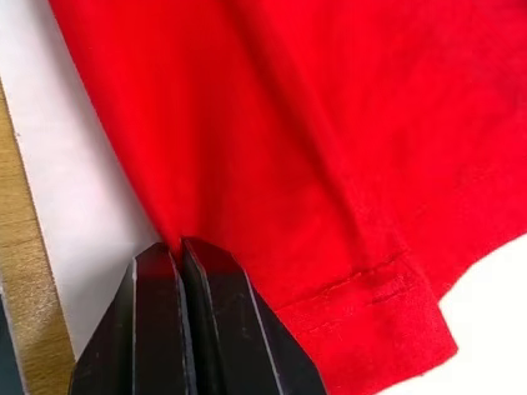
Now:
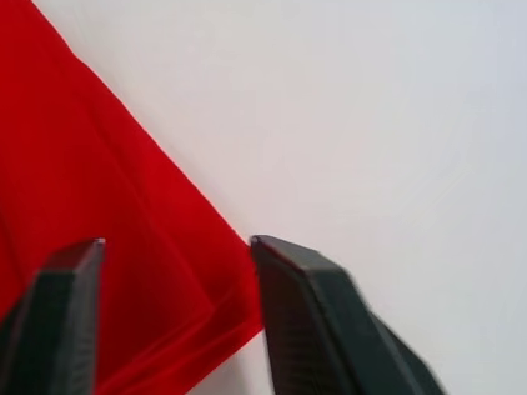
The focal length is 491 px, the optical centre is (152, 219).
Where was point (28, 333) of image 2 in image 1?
on the gripper
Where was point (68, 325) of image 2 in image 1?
on the gripper
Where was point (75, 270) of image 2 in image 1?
on the gripper
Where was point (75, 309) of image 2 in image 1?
on the gripper
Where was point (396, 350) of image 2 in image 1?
on the gripper
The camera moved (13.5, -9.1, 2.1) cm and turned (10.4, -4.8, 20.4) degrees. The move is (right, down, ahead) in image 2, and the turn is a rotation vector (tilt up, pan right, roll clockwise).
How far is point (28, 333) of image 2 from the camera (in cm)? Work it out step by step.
Match in image 1: it moves with the camera, so can't triangulate
Depth by eye ≈ 6.4 cm
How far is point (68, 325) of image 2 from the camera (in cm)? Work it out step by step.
Match in image 1: it moves with the camera, so can't triangulate
Depth by eye ≈ 6.5 cm
